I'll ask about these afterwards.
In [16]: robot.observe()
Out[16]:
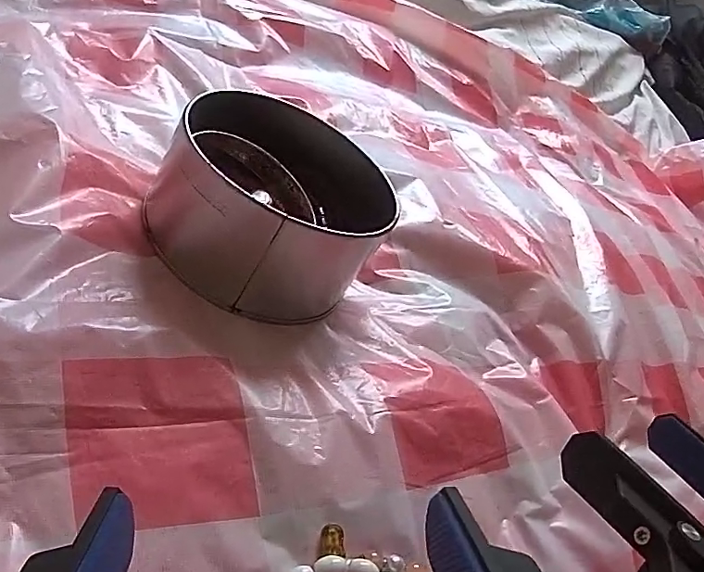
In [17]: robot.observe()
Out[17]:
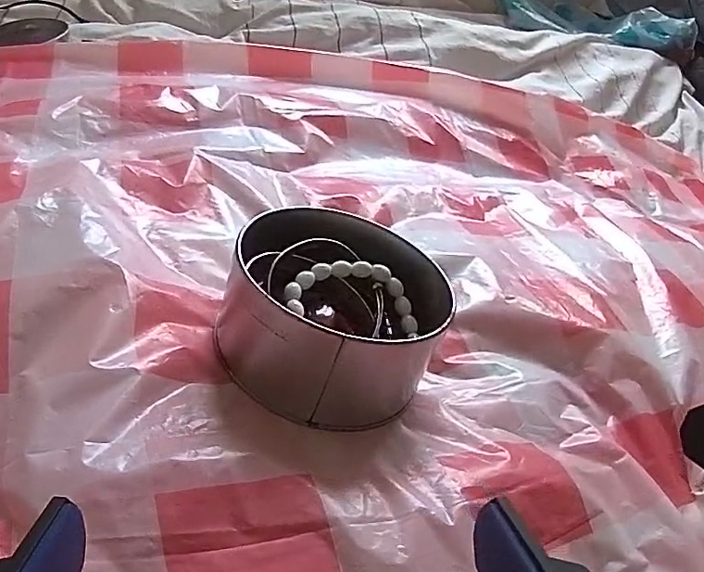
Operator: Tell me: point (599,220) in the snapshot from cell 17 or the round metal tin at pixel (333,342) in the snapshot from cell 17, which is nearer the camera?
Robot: the round metal tin at pixel (333,342) in the snapshot from cell 17
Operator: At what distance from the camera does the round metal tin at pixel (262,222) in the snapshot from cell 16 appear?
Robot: 19.6 cm
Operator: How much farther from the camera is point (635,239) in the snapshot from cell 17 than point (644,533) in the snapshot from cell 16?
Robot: 31.9 cm
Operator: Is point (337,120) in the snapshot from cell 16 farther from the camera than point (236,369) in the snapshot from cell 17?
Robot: yes
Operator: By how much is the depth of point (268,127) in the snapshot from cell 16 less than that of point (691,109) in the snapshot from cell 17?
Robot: 59.9 cm
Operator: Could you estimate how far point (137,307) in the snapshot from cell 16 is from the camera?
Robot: 18.8 cm
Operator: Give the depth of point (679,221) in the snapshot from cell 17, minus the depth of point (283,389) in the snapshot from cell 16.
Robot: 36.3 cm
